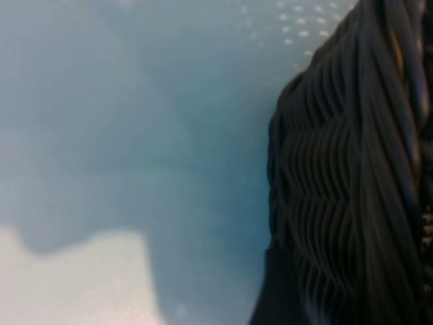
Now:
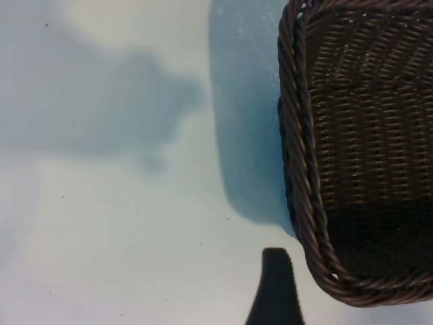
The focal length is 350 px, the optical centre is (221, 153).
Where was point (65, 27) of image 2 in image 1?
out of view
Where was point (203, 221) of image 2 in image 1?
out of view
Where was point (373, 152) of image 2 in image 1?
out of view
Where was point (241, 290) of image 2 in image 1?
out of view
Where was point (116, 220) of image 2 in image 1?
out of view
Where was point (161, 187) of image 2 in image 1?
out of view
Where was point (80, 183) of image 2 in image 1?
out of view
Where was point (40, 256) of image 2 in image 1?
out of view
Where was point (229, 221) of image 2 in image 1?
out of view
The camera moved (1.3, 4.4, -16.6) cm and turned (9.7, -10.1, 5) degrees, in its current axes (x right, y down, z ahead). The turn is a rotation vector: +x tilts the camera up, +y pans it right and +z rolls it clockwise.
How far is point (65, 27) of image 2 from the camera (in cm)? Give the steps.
Match in image 1: out of view, so can't triangulate
Depth: about 19.9 cm
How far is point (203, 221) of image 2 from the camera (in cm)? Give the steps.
Match in image 1: out of view, so can't triangulate
Depth: about 19.6 cm
